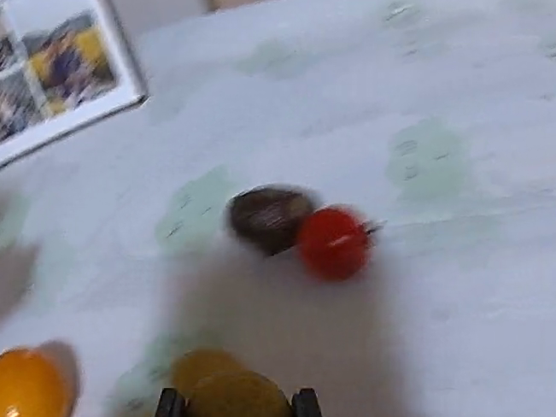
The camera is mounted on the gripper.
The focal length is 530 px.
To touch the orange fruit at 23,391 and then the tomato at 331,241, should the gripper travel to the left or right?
right

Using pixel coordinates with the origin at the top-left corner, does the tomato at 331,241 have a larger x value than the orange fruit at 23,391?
yes

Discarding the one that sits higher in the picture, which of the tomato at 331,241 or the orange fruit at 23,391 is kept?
the orange fruit

